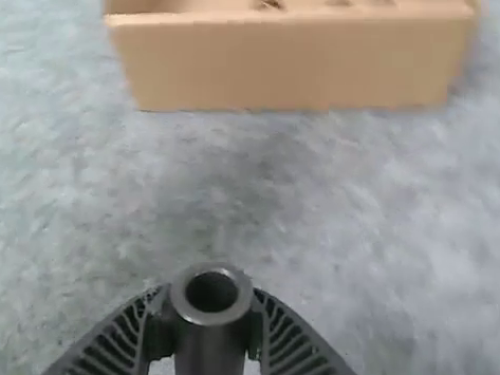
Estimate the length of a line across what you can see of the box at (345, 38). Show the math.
Physical span: about 18.9 cm
Opposite edges: (111, 38), (473, 38)
Span in the image = 473 - 111 = 362 px
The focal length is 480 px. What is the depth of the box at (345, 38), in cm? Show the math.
Depth = focal length * physical span / span in the image = 480 * 18.9 / 362 = 25.1 cm
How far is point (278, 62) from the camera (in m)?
0.264
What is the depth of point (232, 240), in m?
0.256
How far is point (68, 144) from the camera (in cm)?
29.6
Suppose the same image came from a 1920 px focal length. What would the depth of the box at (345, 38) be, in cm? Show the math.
Depth = focal length * physical span / span in the image = 1920 * 18.9 / 362 = 100.2 cm
